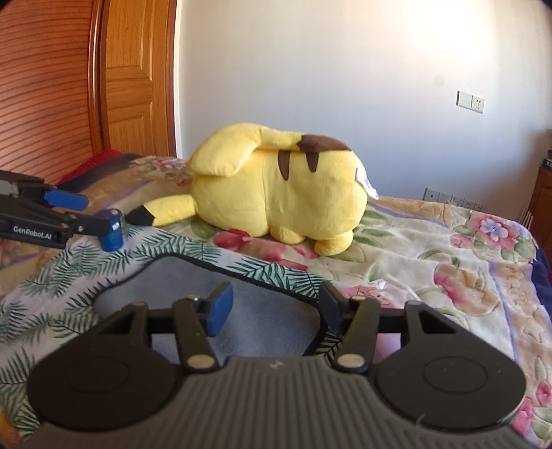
The surface at (308, 316): less than 50 cm from camera?
Answer:
Yes
Depth of the surface at (71, 138) from the viewer, in cm? Number only.
Answer:
61.3
Depth-wise, which is further back, the surface at (157, 115) or the surface at (121, 174)?
Answer:
surface at (157, 115)
What distance is there between the surface at (71, 138) and the surface at (253, 109), in cm? Number only.
Answer:
109.7
What's the camera's distance to the surface at (253, 109), in cm? Number only.
Answer:
146.4
